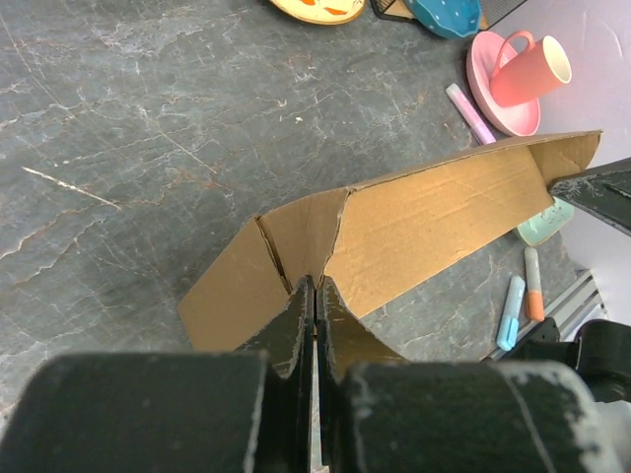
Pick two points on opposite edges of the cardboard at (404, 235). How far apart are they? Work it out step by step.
Actual span: about 29.3 cm
Opposite edges: (183, 300), (547, 194)
Span in the image = sqrt((547 - 183)^2 + (300 - 194)^2) = 379 px
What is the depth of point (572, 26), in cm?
64.9
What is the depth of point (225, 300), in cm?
22.0
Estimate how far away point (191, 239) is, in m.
0.329
